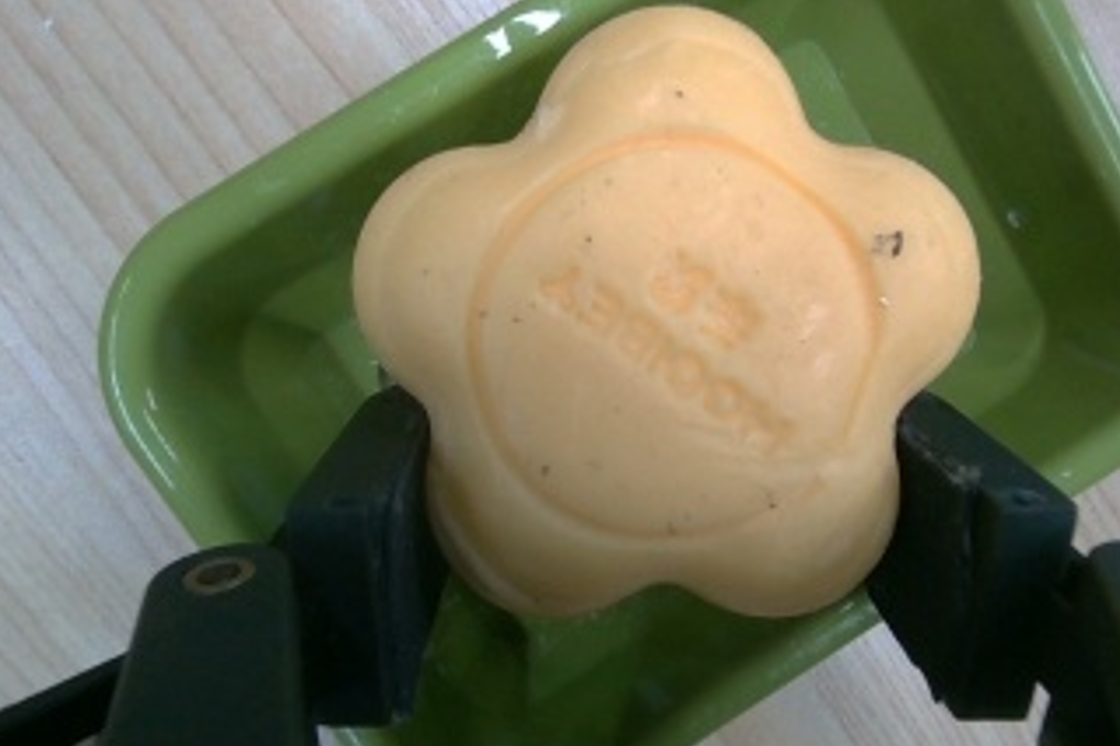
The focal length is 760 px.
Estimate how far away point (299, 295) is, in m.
0.108
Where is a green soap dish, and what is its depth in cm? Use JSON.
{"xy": [943, 75], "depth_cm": 10.0}
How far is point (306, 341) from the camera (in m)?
0.112
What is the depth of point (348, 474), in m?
0.070
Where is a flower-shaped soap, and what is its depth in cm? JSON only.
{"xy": [663, 281], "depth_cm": 6.3}
